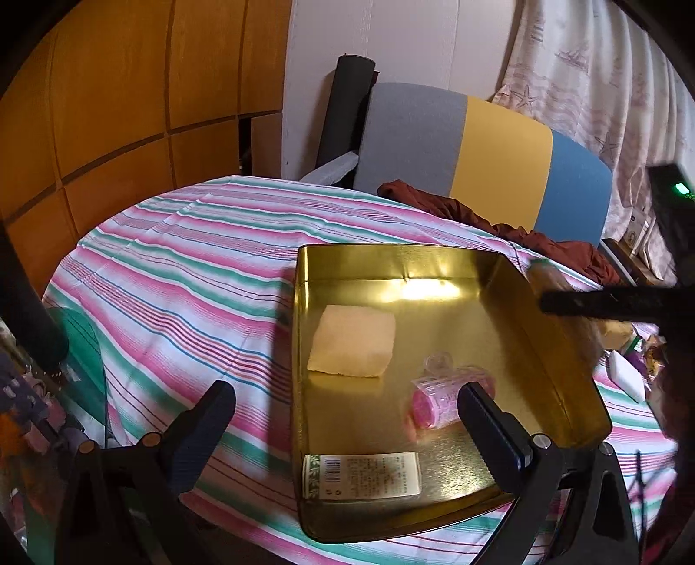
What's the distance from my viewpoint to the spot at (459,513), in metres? 0.13
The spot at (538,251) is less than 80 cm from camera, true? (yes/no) Yes
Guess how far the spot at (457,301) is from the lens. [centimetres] 32
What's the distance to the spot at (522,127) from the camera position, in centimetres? 69
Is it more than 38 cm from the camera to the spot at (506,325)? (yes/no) No
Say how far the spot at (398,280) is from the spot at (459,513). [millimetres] 267
